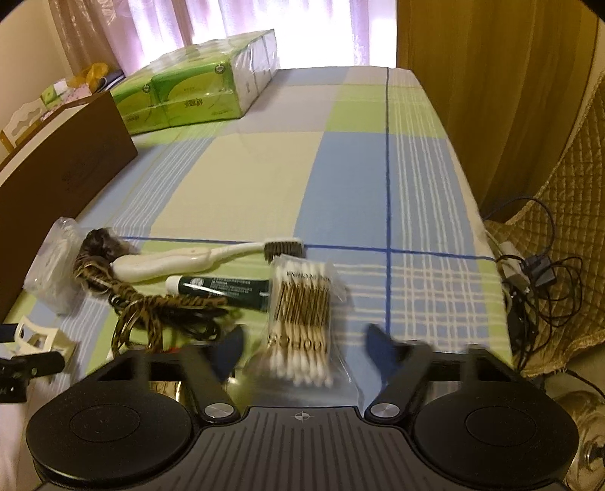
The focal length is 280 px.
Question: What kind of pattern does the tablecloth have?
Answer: A plaid check pattern

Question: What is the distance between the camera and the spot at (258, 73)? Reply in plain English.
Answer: From where the picture was taken, the spot at (258, 73) is about 39.3 cm away.

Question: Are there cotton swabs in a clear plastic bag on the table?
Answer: Yes, there are.

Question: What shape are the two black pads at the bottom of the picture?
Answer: They are round, like flat discs.

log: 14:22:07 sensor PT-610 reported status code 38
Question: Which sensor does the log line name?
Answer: PT-610

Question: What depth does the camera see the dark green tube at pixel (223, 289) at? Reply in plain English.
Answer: The dark green tube at pixel (223, 289) is at a depth of 19.5 cm.

